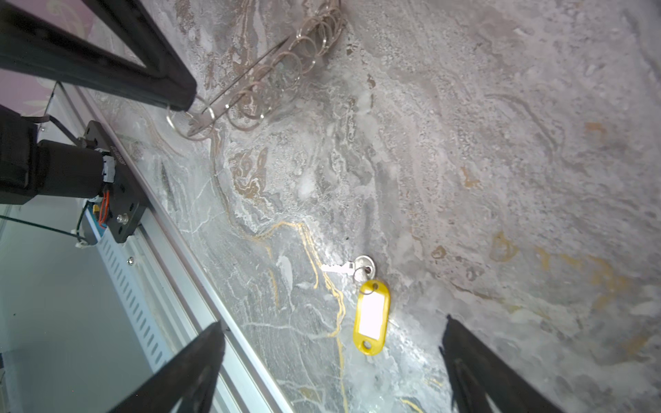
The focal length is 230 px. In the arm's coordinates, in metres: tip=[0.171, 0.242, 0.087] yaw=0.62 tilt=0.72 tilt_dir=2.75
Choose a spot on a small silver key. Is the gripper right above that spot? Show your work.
Small silver key: pixel (357, 267)
Going straight down, the gripper lands at: (374, 291)
Gap right in the image ~ -0.014 m
Gap up in the image ~ 0.013 m
Image right, in the arm's axes = (cos(yaw), sin(yaw)) = (cos(0.62), sin(0.62)) = (0.814, 0.581)
Image up, in the arm's axes = (-sin(yaw), cos(yaw)) = (-0.581, 0.814)
Move = gap right * image right + gap up * image up = -0.014 * (0.814, 0.581) + 0.013 * (-0.581, 0.814) = (-0.019, 0.002) m
New position = tip + move = (0.171, 0.242) + (-0.019, 0.002) = (0.152, 0.244) m
Length of the move = sqrt((-0.019)**2 + 0.002**2) = 0.019 m
Lined up (within 0.02 m)? 0.019 < 0.02, so yes
